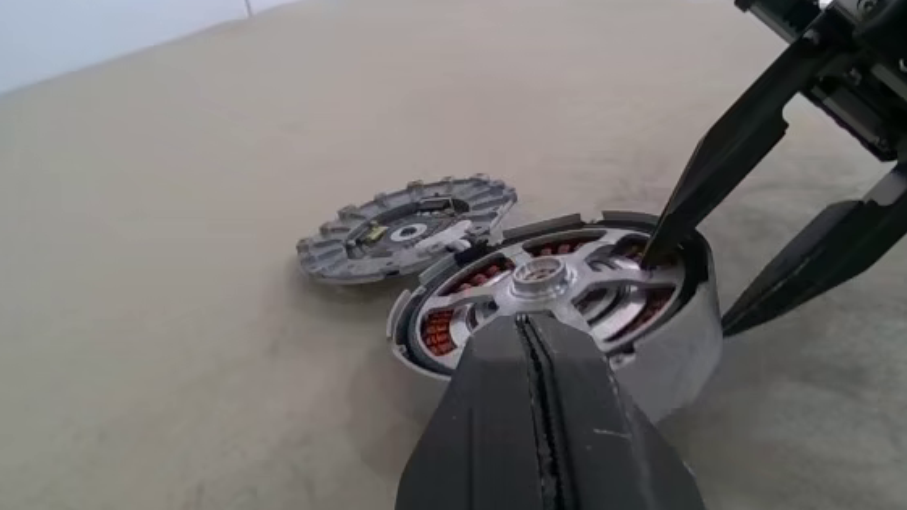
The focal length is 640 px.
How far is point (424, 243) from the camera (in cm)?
23.4
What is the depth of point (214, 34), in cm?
65.3
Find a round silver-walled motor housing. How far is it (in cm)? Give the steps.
Location: (569, 269)
Endpoints: (422, 273), (720, 331)
Apparent size = √((720 - 422)² + (331 - 273)²) = 304 px
Actual size ≈ 9.3 cm
Distance from the camera = focal length · actual size / apparent size = 640 · 9.3 / 304 = 19.6 cm
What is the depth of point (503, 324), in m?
0.09
